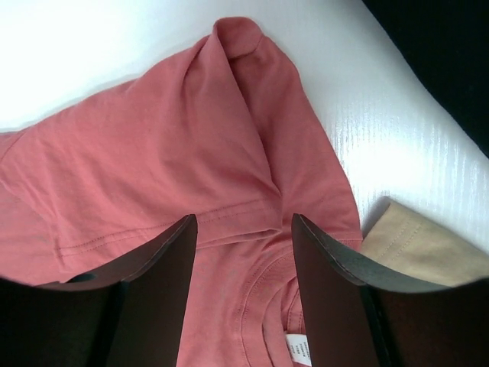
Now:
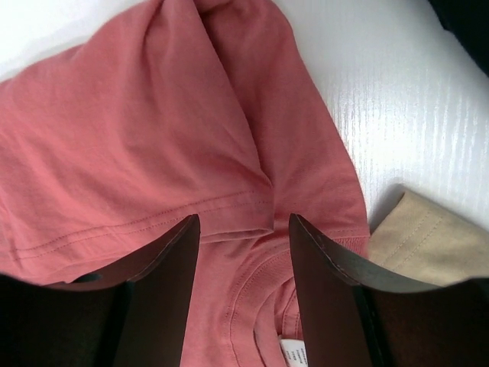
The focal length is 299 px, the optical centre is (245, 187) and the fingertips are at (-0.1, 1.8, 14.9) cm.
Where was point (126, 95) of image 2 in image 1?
[166, 120]
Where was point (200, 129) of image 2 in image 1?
[223, 148]
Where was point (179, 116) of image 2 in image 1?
[207, 138]
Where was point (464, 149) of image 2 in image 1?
[439, 168]
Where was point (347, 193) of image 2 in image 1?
[343, 203]
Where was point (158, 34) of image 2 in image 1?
[195, 74]
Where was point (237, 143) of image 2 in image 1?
[253, 159]
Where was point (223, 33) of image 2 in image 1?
[245, 75]
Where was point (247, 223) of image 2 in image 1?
[259, 225]
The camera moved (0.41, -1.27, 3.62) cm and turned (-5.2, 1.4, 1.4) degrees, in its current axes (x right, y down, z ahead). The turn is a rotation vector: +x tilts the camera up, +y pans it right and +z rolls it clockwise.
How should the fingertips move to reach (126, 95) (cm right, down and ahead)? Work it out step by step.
Match in image 1: (166, 120)
Lens distortion: small
With the camera's turn undone = (166, 120) rotated by (5.2, -1.4, -1.4) degrees = (154, 92)
Shift in x = 154 - 126 = 28 px
Pixels from centre = 154 - 245 = -91 px
Depth = (focal length * move right - pixels from centre * move ahead) / shift = (299 * 0.41 - (-91) * 3.62) / 28 = (122.59 - (-329.42)) / 28 = 452.01 / 28 = 16.1 cm
Right of the camera = (x - centre x) * depth / focal length = (126 - 245) * 16.1 / 299 = -6.4 cm
Down from the camera = (y - centre y) * depth / focal length = (95 - 187) * 16.1 / 299 = -5.0 cm
From the fingertips = (right, down, depth) - fingertips = (-6.4, -5.0, 16.1) - (-0.1, 1.8, 14.9) = (-6.3, -6.8, 1.2) cm
Would the fingertips close on that exact spot? no
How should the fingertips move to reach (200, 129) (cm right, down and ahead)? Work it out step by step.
Match in image 1: (223, 148)
Lens distortion: small
With the camera's turn undone = (223, 148) rotated by (5.2, -1.4, -1.4) degrees = (214, 121)
Shift in x = 214 - 200 = 14 px
Pixels from centre = 214 - 245 = -31 px
Depth = (focal length * move right - pixels from centre * move ahead) / shift = (299 * 0.41 - (-31) * 3.62) / 14 = (122.59 - (-112.22)) / 14 = 234.81 / 14 = 16.8 cm
Right of the camera = (x - centre x) * depth / focal length = (200 - 245) * 16.8 / 299 = -2.5 cm
Down from the camera = (y - centre y) * depth / focal length = (129 - 187) * 16.8 / 299 = -3.3 cm
From the fingertips = (right, down, depth) - fingertips = (-2.5, -3.3, 16.8) - (-0.1, 1.8, 14.9) = (-2.4, -5.1, 1.9) cm
Would the fingertips close on that exact spot? no
